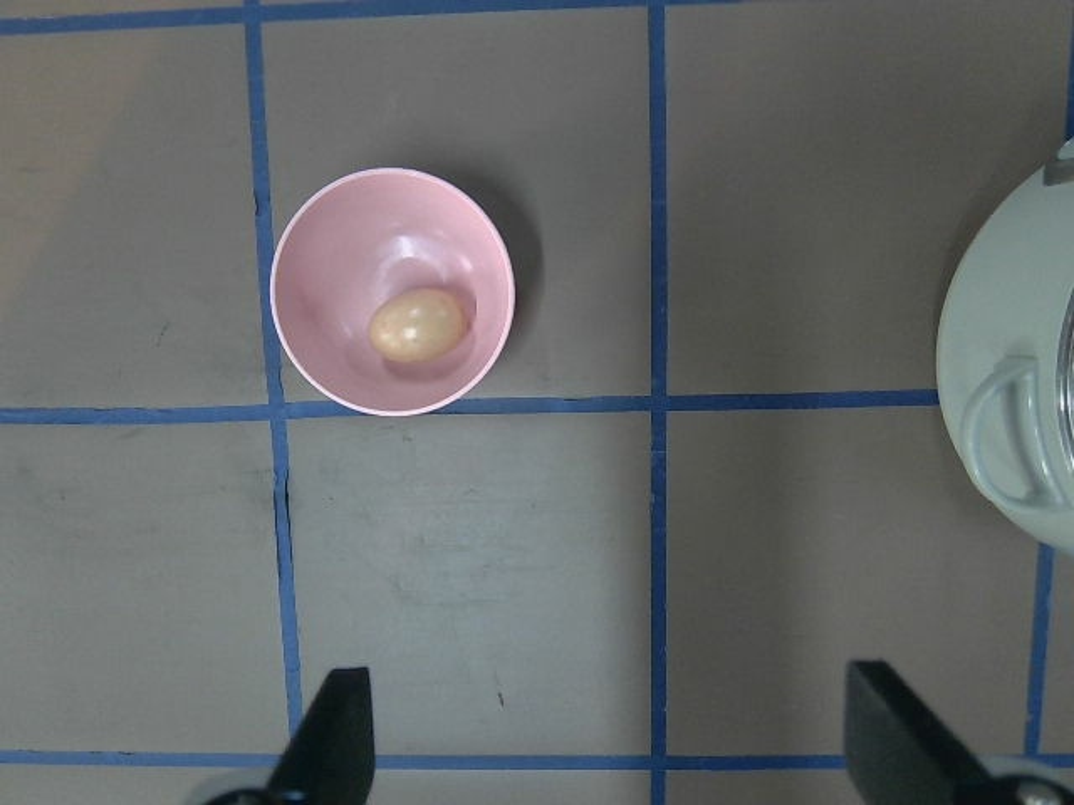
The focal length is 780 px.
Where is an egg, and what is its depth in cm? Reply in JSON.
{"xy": [418, 322], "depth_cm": 45.0}
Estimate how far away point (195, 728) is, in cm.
52.1
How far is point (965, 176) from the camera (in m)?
0.461
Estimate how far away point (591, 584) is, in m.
0.499
